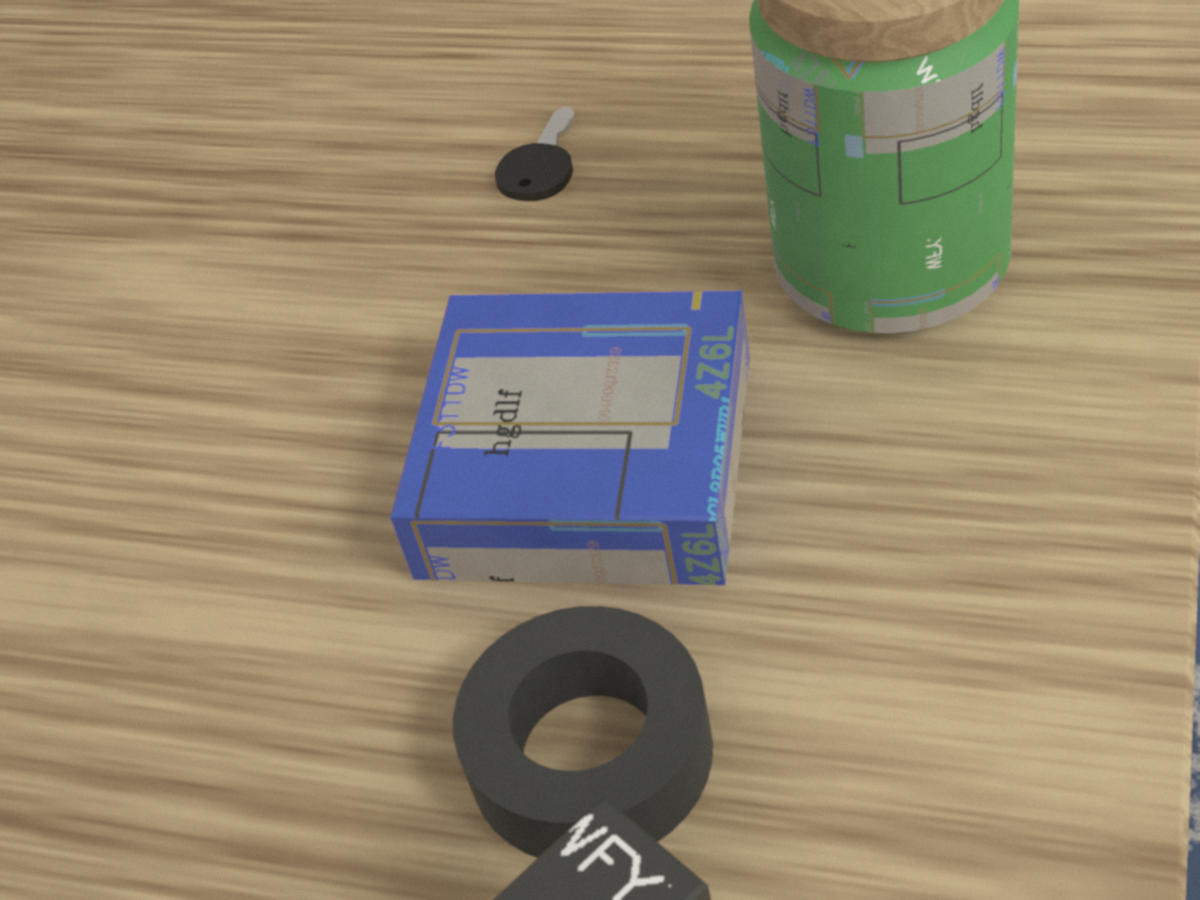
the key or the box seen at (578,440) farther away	the key
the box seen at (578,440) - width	3 in
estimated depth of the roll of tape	16 in
